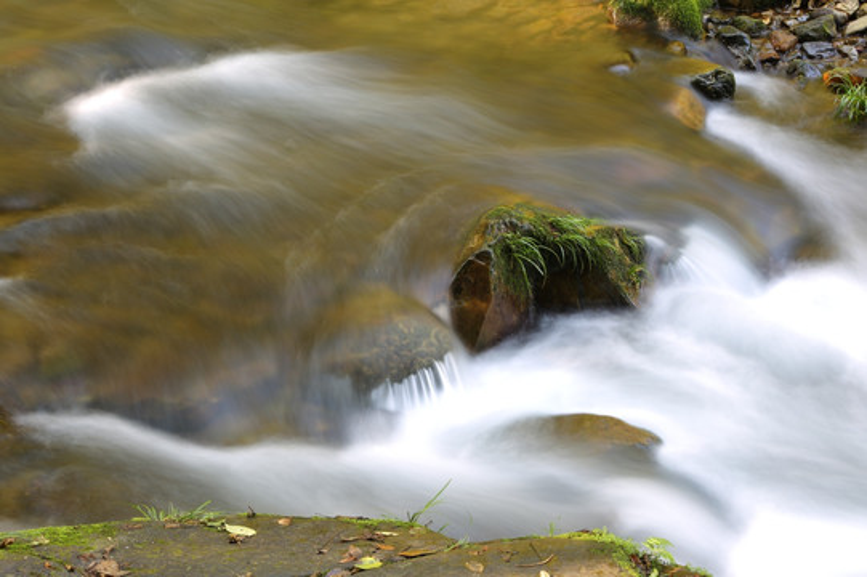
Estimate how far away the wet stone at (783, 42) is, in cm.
977.7
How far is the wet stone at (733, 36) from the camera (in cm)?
971.9
